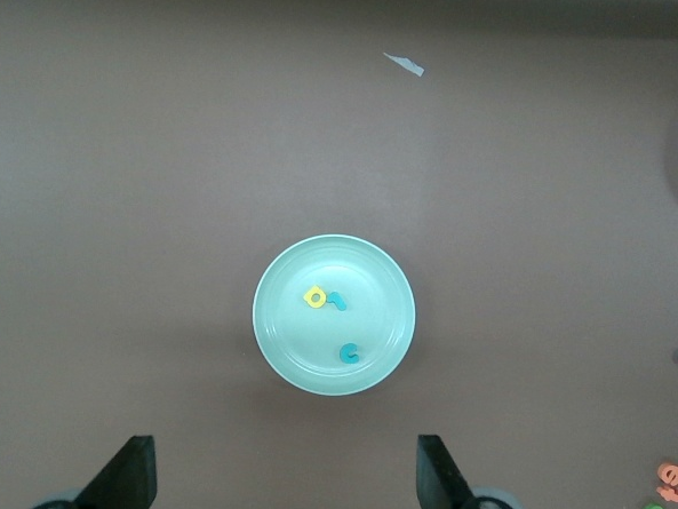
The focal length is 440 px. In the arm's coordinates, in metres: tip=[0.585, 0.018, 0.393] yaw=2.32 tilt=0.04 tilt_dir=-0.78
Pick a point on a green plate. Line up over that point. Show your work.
Green plate: pixel (303, 337)
Going straight down, the gripper lands at: (319, 298)
Error right in the picture ≈ -0.022 m
Error up in the picture ≈ -0.050 m
Picture right, in the arm's axes = (cos(yaw), sin(yaw)) = (cos(2.32), sin(2.32)) = (-0.681, 0.732)
Picture up, in the arm's axes = (-sin(yaw), cos(yaw)) = (-0.732, -0.681)
Move = error right × picture right + error up × picture up = -0.022 × (-0.681, 0.732) + (-0.050) × (-0.732, -0.681) = (0.052, 0.018) m
New position = tip + move = (0.585, 0.018) + (0.052, 0.018) = (0.637, 0.036) m
Distance to move = √(0.052² + 0.018²) = 0.055 m
Already lined up (within 0.02 m)? 0.055 ≥ 0.02, so no
